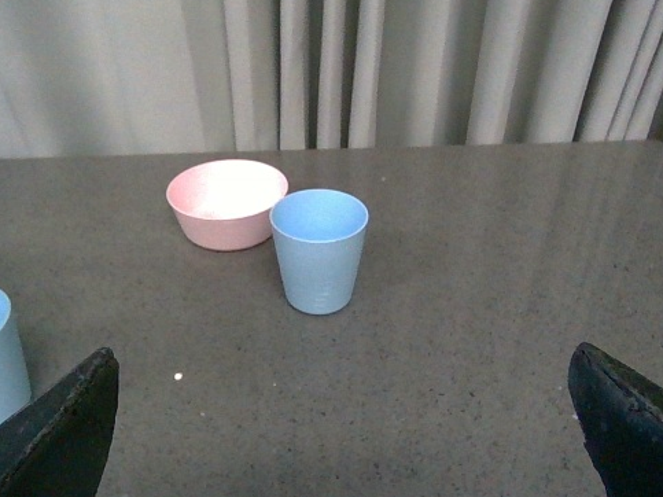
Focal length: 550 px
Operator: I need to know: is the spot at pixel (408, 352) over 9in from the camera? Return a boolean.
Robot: true
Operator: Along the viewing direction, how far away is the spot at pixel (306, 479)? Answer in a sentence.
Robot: From where the picture was taken, the spot at pixel (306, 479) is about 13.0in away.
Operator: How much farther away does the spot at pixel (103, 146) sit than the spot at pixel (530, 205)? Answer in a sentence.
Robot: Behind the spot at pixel (530, 205), at a greater camera distance, sits the spot at pixel (103, 146), by 4.0in.
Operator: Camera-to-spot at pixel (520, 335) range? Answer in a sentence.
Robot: The spot at pixel (520, 335) sits 17.3in from the camera.
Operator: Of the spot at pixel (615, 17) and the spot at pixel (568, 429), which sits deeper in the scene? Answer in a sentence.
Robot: Comparing how far the spot at pixel (615, 17) and the spot at pixel (568, 429) are from the camera, the farther is the spot at pixel (615, 17).
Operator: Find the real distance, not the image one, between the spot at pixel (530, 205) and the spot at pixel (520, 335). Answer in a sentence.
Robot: The actual distance between the spot at pixel (530, 205) and the spot at pixel (520, 335) is close to 8.4in.
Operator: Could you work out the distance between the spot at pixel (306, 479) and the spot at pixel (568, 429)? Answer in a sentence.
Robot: The 3D distance between the spot at pixel (306, 479) and the spot at pixel (568, 429) comes to 6.9in.
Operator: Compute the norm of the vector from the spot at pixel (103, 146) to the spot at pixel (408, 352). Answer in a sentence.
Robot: Measured in 3D, the distance from the spot at pixel (103, 146) to the spot at pixel (408, 352) is 20.1in.
